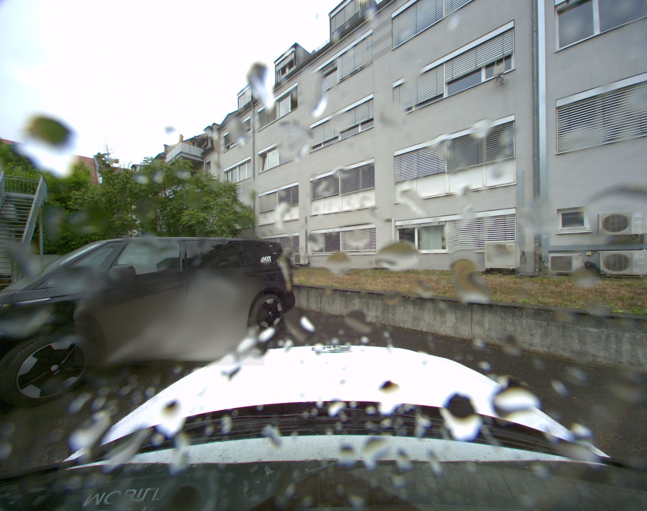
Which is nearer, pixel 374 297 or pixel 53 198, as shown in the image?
pixel 374 297

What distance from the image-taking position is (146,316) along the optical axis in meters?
3.38

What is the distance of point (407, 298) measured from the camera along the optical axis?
4.79 meters

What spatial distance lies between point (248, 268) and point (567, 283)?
23.5ft

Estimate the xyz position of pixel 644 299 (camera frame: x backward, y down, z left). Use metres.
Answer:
(-3.62, 0.67, -4.73)

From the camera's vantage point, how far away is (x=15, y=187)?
43.6 feet

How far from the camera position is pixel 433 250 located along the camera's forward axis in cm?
987

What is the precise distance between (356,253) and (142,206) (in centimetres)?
1216

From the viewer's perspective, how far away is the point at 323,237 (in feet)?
44.7

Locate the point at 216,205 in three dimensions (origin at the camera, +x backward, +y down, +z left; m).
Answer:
(-14.51, -2.88, 6.69)

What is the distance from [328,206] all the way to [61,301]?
38.1ft

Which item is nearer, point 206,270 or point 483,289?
point 206,270

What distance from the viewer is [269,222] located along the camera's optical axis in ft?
56.0

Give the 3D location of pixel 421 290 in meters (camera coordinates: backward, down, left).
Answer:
(-5.18, 0.78, -2.00)

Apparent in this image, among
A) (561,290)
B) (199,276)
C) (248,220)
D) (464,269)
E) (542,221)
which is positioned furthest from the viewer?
(248,220)

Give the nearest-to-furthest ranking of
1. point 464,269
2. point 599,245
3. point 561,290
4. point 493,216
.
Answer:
point 561,290, point 599,245, point 493,216, point 464,269

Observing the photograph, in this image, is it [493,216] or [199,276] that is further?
[493,216]

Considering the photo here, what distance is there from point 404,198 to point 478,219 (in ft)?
9.98

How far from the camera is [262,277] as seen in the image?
4.87 metres

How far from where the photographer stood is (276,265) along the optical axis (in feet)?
17.2

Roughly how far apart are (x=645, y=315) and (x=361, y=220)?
31.0 ft

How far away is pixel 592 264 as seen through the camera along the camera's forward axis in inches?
257

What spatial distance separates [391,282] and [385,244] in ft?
15.4
